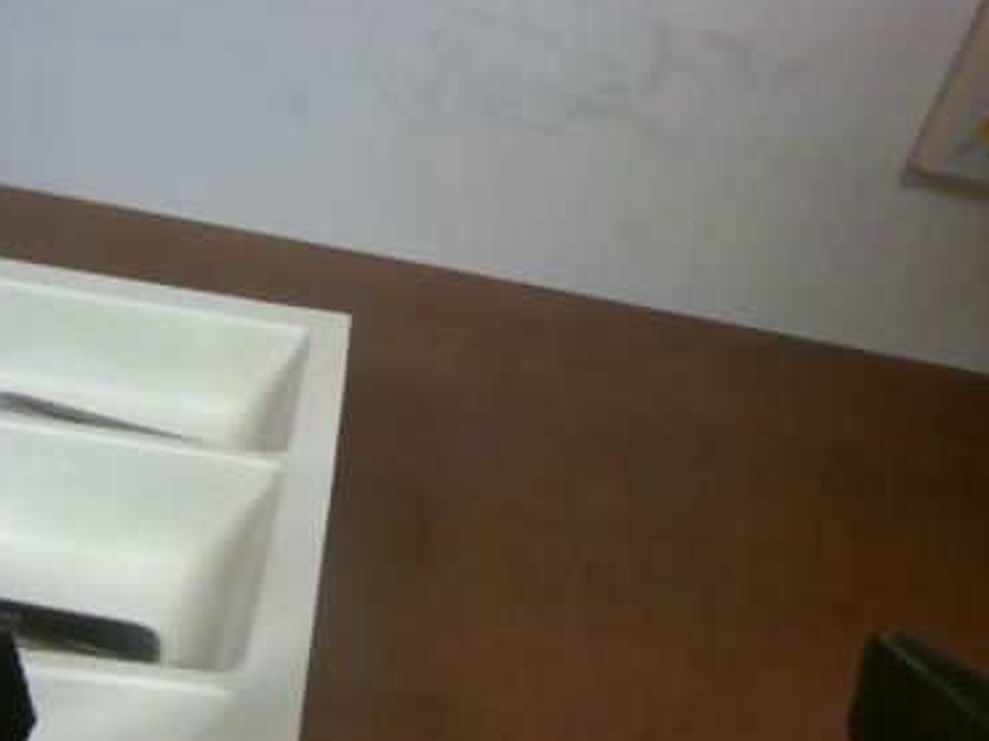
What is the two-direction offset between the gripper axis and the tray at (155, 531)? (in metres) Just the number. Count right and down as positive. [-0.103, 0.122]
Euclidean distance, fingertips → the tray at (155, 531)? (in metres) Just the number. 0.251
